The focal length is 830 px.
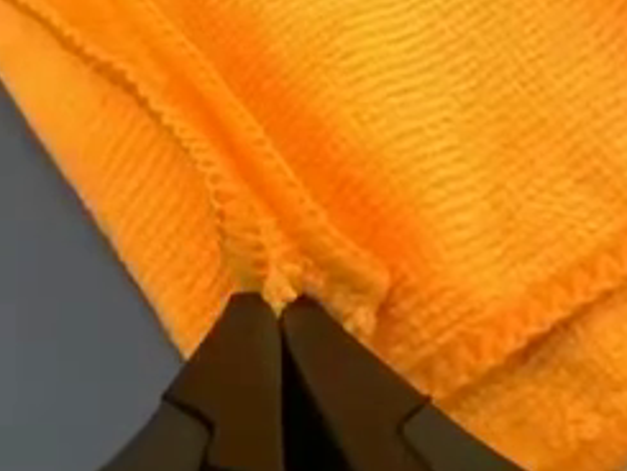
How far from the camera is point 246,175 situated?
12.8 cm

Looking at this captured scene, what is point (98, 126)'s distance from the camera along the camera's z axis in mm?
137

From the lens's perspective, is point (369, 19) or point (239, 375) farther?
point (369, 19)

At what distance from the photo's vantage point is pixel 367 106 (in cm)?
13.0

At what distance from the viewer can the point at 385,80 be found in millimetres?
131

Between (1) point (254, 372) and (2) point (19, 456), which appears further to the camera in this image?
(2) point (19, 456)

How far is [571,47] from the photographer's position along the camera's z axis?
12.8 cm

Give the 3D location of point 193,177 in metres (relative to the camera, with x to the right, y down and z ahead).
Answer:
(-0.019, -0.009, 0.129)

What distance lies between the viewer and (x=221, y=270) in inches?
4.89

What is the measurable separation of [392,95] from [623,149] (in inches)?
1.29

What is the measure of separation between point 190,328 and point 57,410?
25 mm

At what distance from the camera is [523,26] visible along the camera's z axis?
13.1 cm

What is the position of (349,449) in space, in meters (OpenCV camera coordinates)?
(0.003, 0.017, 0.069)

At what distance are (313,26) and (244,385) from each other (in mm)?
77

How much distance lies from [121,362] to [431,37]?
0.07 metres

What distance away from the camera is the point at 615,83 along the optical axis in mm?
124

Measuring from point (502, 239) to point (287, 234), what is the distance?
0.03 meters

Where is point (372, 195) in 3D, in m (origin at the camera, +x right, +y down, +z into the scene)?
(0.008, -0.006, 0.125)

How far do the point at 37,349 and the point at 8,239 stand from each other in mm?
21

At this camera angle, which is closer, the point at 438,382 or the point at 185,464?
the point at 185,464

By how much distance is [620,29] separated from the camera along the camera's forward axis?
12.7cm
